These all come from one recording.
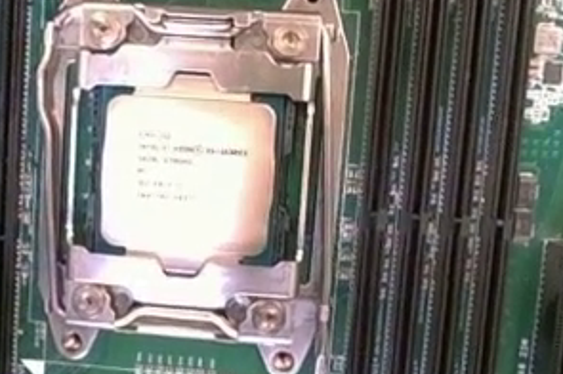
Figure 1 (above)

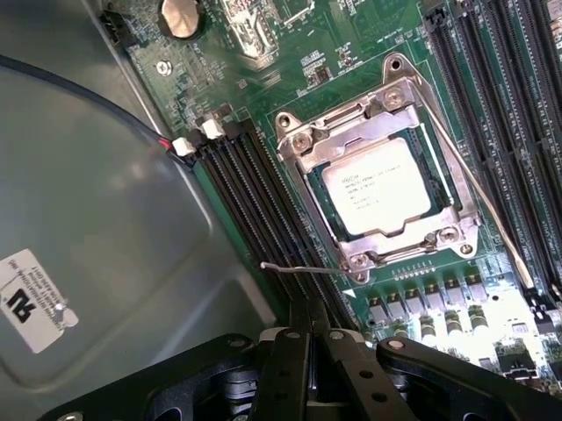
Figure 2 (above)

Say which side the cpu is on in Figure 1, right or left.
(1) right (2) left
(2) left
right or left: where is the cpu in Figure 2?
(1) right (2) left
(1) right
